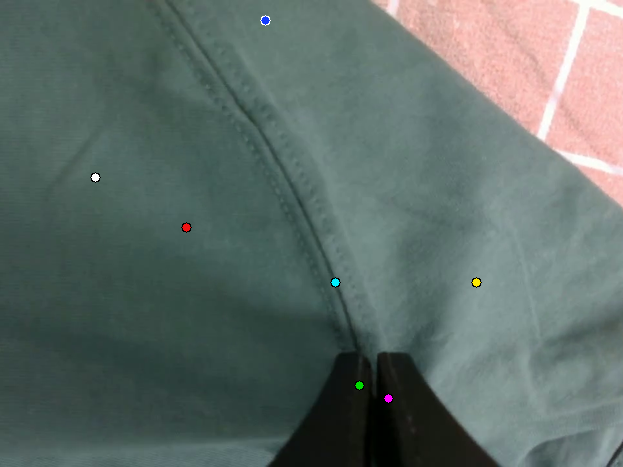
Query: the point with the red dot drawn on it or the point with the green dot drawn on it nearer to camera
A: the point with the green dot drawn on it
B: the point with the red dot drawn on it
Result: A
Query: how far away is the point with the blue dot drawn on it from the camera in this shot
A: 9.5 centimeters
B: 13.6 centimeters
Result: B
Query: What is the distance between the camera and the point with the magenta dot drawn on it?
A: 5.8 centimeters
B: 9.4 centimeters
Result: B
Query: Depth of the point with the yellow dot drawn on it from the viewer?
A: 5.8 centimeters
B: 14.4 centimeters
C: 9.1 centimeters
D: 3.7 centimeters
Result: B
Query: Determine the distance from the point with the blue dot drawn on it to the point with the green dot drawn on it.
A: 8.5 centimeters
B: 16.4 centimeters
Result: A
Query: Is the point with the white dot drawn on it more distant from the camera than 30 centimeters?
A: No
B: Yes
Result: A
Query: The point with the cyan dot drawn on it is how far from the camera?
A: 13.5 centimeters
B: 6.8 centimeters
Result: A
